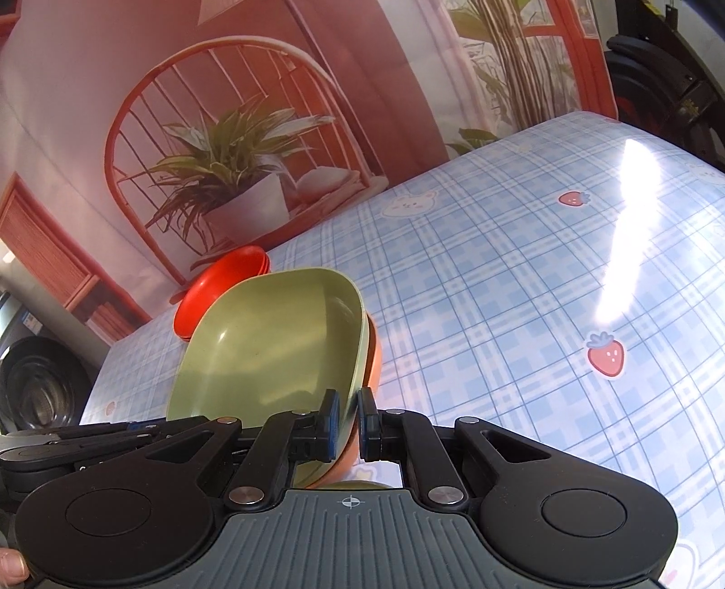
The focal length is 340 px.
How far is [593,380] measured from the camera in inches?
5.97

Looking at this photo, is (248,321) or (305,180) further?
(305,180)

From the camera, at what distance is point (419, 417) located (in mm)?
95

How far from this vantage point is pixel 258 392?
200 millimetres

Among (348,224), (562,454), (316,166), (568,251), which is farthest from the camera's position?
(316,166)

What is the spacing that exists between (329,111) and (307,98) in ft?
0.125

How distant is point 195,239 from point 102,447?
1.584ft

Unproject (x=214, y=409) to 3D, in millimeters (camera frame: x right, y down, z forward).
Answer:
(-84, 59, 195)

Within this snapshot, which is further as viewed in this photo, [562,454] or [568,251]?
[568,251]

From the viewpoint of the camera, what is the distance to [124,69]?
1.011ft

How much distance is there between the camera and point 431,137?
0.473 m

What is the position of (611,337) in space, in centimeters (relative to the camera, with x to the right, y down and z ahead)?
(15.9, 1.3, 15.9)

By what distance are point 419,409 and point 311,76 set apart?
0.442 m

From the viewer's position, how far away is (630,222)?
0.635 ft

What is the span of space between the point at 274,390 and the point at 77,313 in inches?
27.24

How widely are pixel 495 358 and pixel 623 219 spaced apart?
0.555 ft

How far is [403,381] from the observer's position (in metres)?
0.217

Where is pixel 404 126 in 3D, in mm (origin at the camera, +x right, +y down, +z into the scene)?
(86, -292, 459)

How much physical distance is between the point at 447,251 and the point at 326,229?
0.182 m

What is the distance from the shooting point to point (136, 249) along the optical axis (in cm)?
52.8

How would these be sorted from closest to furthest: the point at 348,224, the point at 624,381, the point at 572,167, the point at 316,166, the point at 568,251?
the point at 624,381 → the point at 568,251 → the point at 572,167 → the point at 348,224 → the point at 316,166

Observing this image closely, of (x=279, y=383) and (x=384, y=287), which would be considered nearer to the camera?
(x=279, y=383)

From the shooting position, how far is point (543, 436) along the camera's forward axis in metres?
0.150
